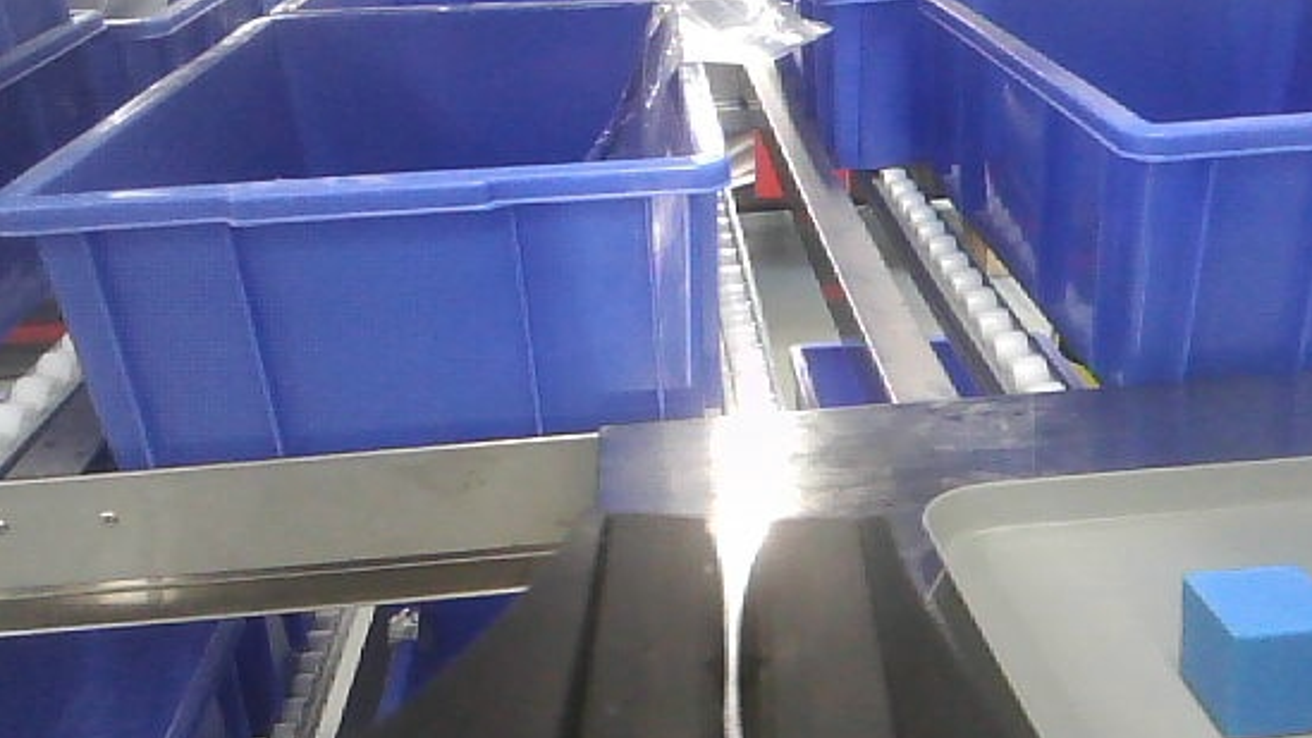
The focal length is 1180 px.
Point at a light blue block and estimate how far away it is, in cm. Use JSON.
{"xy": [1263, 650], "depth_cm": 28.9}
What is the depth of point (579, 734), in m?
0.084
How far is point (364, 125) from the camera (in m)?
0.980
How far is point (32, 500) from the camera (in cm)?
63.8
